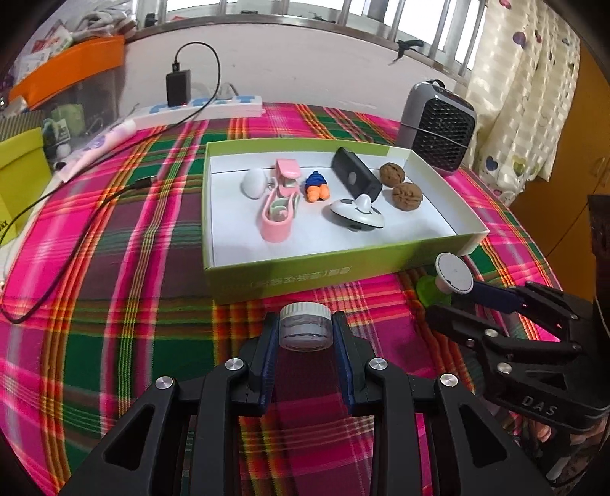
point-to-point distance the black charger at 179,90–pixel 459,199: 17.3 in
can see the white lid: Yes
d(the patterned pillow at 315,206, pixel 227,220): Not visible
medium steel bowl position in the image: Medium steel bowl not found
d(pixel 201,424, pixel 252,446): 2.2 in
